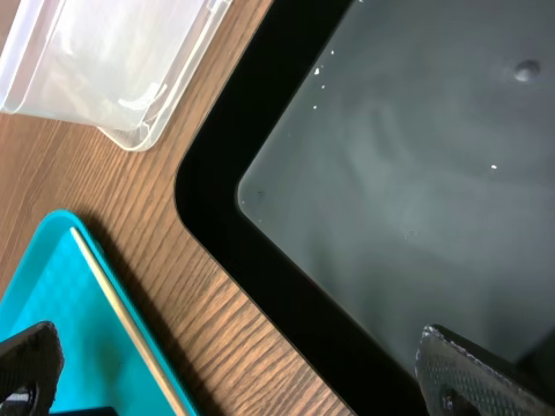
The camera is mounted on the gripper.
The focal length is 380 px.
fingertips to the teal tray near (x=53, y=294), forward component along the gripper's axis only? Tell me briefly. Estimated 19.0 cm.
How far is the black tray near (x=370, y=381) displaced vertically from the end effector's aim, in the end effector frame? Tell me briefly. 6.0 cm down in the tool frame.
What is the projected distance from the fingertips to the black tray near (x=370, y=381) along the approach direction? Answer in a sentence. The black tray near (x=370, y=381) is 3.9 cm ahead.
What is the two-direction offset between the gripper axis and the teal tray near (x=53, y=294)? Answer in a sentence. You'd move 16.0 cm to the left and 13.3 cm down.
